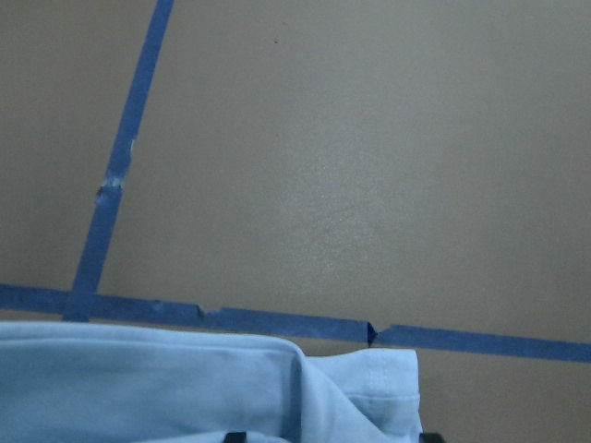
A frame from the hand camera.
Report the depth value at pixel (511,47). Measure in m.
0.341 m.
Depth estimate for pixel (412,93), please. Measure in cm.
Pixel (412,93) sits about 28.7 cm away.
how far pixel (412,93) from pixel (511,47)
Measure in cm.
The distance is about 12.0 cm.
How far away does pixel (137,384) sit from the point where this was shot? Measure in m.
It's about 0.155 m away.
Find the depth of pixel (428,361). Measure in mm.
It's about 198 mm away.
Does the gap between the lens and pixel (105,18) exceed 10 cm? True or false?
True.
